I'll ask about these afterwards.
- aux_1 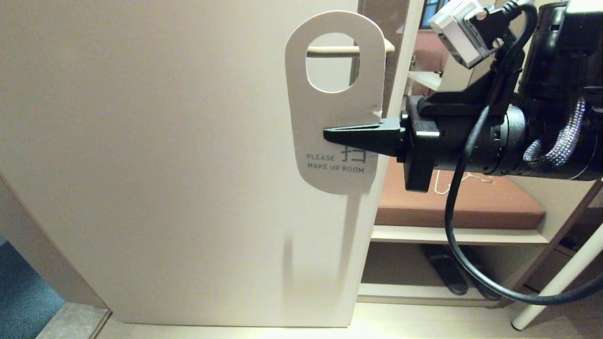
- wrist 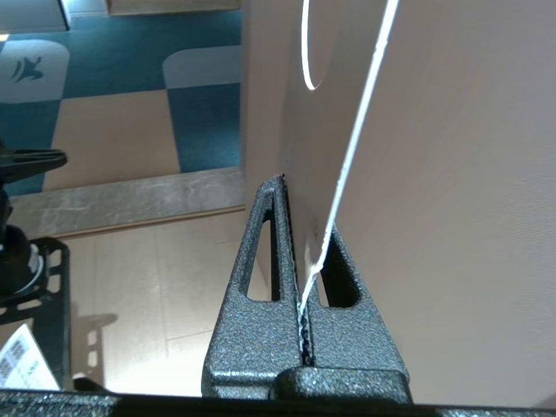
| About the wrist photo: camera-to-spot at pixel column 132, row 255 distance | 1198mm |
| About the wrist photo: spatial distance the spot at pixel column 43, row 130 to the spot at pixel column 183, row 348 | 1224mm |
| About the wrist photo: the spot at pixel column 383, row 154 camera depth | 447mm |
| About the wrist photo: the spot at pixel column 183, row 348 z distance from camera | 1011mm |
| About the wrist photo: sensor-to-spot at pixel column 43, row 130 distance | 1588mm |
